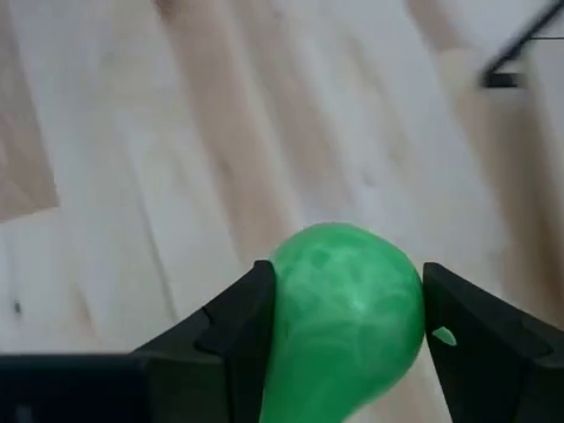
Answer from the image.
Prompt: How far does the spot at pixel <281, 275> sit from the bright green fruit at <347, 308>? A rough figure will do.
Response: 2cm

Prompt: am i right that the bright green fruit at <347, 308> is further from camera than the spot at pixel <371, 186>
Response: no

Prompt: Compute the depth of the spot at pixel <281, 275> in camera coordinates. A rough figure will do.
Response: 9cm

